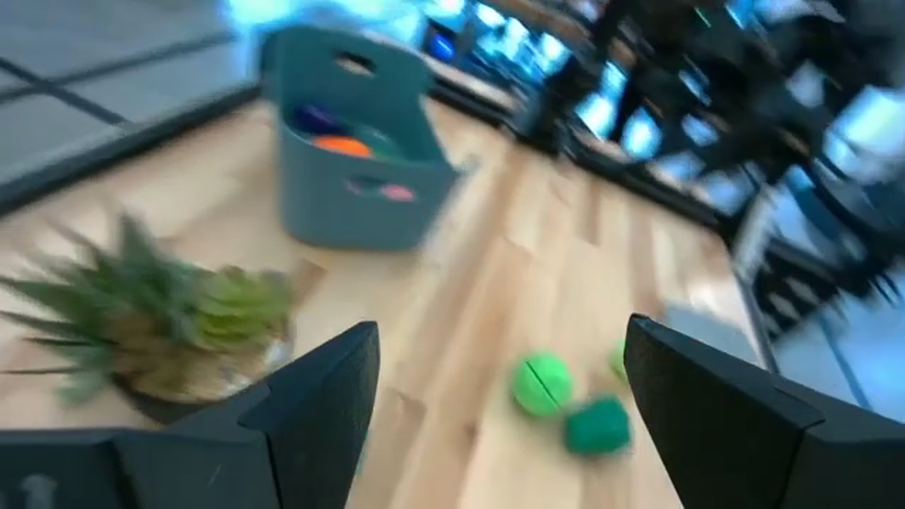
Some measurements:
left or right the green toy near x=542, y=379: right
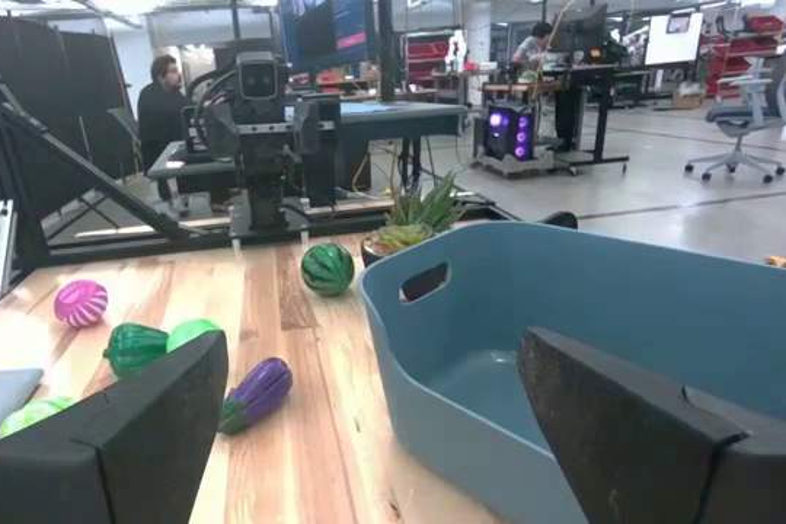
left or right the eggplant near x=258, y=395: left
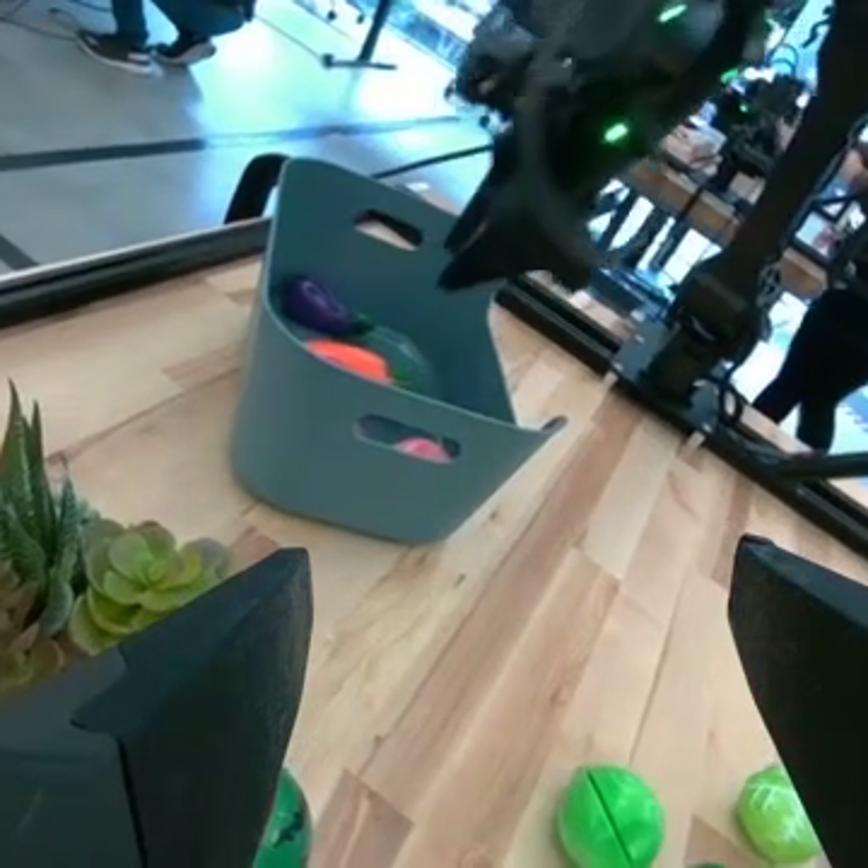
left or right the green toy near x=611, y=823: right
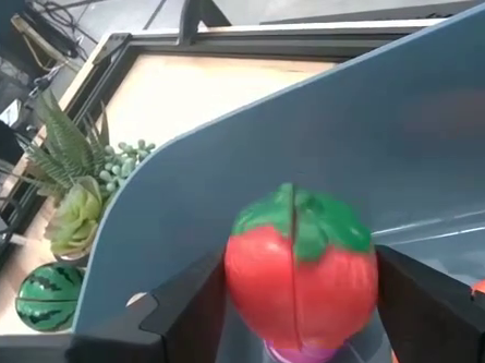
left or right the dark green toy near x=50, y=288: left
